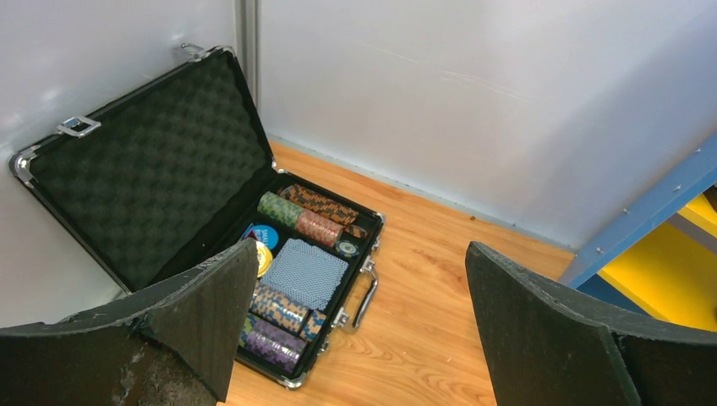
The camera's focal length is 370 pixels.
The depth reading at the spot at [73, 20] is 335mm.
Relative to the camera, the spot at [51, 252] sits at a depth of 397mm.
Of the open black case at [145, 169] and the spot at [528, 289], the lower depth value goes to the spot at [528, 289].
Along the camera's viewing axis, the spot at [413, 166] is 709mm out.
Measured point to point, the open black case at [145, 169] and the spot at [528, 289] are 453mm apart.
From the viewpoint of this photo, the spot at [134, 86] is 430mm away.
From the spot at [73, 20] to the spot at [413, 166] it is 530mm.
